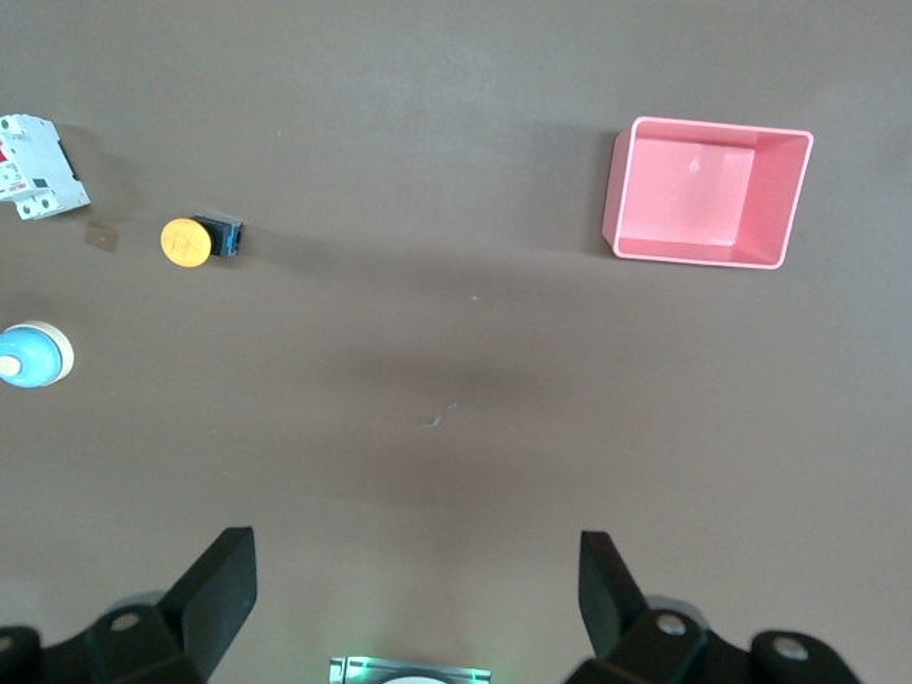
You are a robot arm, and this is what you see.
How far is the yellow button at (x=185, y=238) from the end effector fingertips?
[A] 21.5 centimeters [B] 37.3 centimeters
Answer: B
